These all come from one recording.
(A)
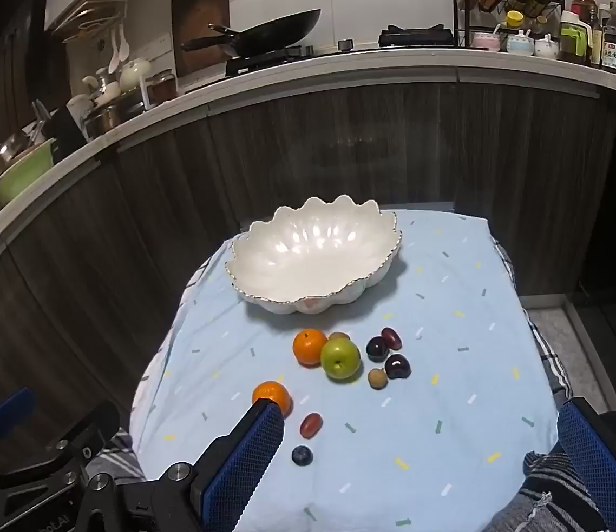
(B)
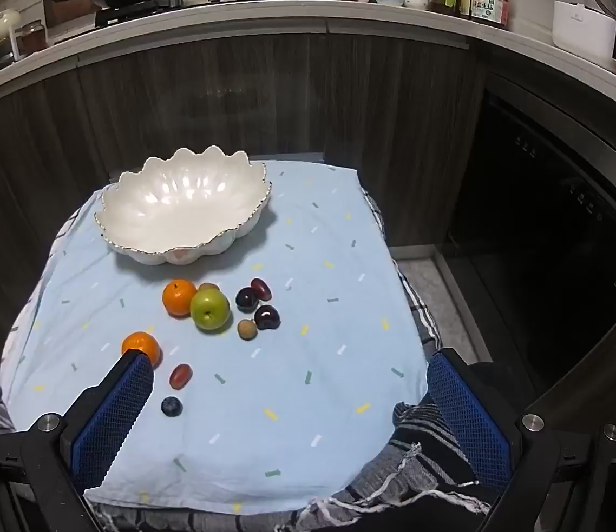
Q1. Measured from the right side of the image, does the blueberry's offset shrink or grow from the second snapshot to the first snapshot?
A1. Shrink.

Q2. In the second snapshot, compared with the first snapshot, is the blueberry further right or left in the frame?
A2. Left.

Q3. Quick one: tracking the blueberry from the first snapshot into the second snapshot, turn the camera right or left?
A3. Left.

